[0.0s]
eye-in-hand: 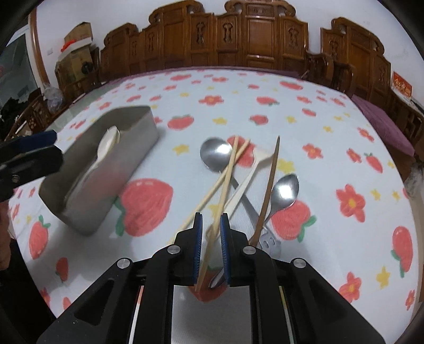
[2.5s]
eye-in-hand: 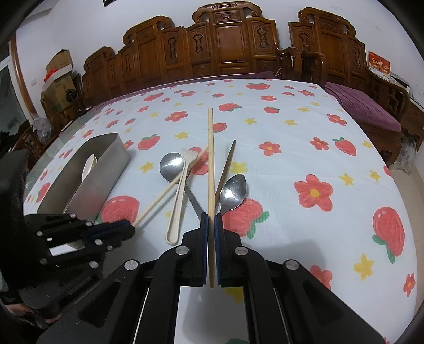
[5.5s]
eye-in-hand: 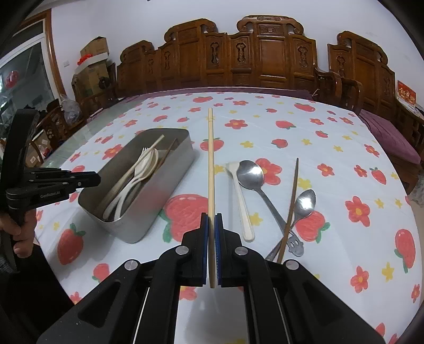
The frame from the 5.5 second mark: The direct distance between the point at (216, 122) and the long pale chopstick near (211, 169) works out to 29.7cm.
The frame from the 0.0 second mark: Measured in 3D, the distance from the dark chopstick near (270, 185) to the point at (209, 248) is 9.8cm.
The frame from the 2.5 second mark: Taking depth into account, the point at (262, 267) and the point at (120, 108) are 72.5cm apart.
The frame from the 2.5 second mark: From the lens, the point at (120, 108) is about 56.5cm away.
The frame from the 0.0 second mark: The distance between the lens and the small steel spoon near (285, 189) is 15.8cm.
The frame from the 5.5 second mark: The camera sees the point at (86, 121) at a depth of 132.7cm.
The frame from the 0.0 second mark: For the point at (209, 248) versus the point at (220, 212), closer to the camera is the point at (209, 248).
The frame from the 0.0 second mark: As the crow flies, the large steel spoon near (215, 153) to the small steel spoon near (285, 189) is 9.2cm.
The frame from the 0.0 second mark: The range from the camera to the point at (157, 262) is 6.7cm.
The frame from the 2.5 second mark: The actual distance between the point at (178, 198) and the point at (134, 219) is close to 6.7cm.
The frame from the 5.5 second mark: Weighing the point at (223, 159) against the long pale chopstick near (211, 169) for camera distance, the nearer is the long pale chopstick near (211, 169).
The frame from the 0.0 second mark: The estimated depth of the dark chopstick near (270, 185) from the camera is 18.0cm.
